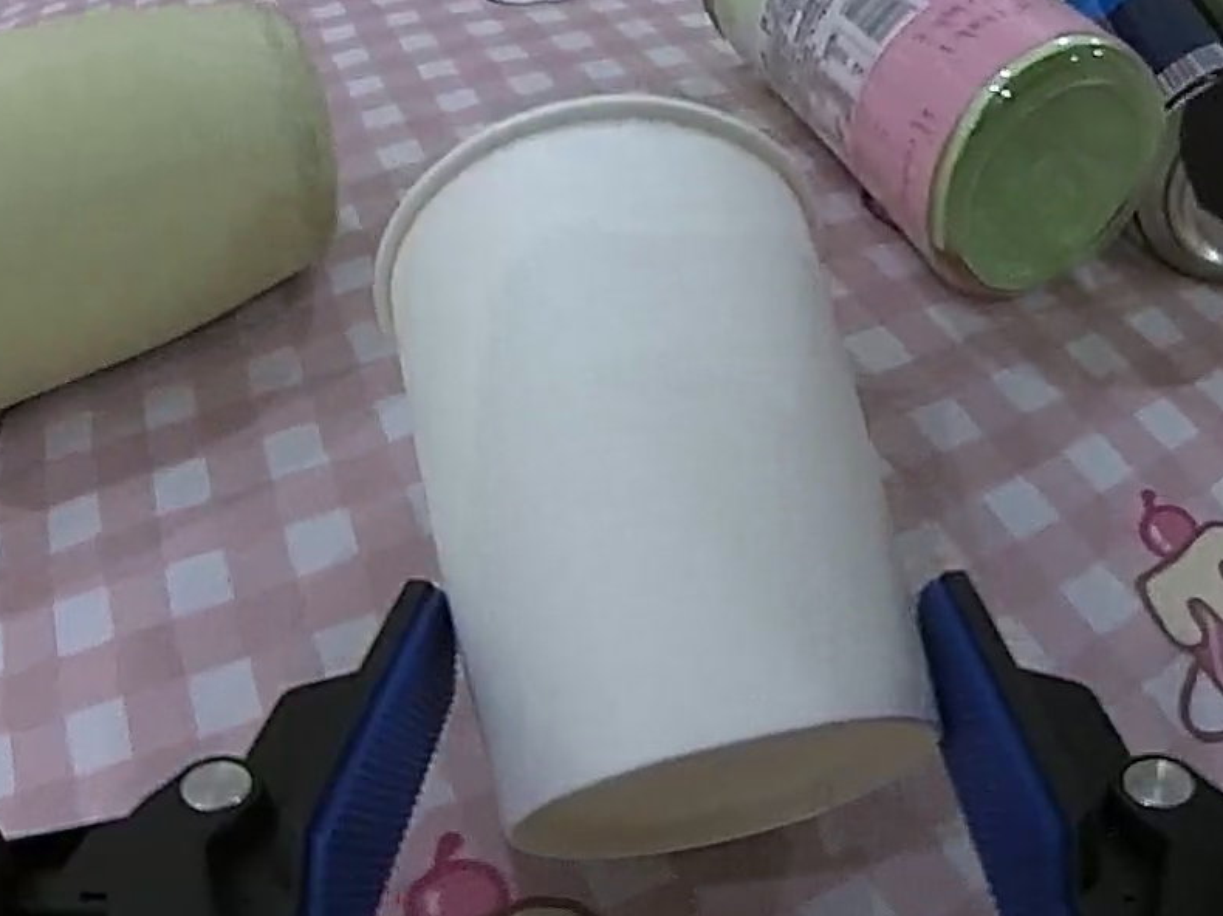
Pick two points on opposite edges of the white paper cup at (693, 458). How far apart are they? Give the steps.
True size ≈ 5.5 cm
Edge pixels: (430, 525), (861, 417)
Size in pixels = √((861 - 430)² + (525 - 417)²) = 444 px
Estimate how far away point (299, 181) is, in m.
0.169
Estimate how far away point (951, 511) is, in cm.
17.1
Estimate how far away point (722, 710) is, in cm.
8.7
